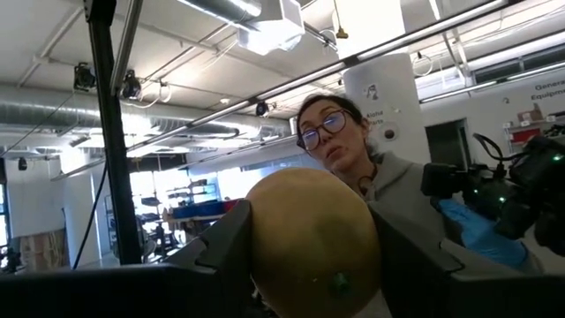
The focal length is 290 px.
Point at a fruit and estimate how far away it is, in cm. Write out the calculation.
Pixel: (314, 246)
Endpoints: (252, 247), (377, 238)
Apparent size = sqrt((377 - 252)^2 + (247 - 238)^2) = 125 px
True size ≈ 3.9 cm
Depth = focal length * true size / apparent size = 290 * 3.9 / 125 = 9.0 cm
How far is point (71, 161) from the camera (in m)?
4.841
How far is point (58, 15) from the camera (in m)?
2.588
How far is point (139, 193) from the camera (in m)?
5.015
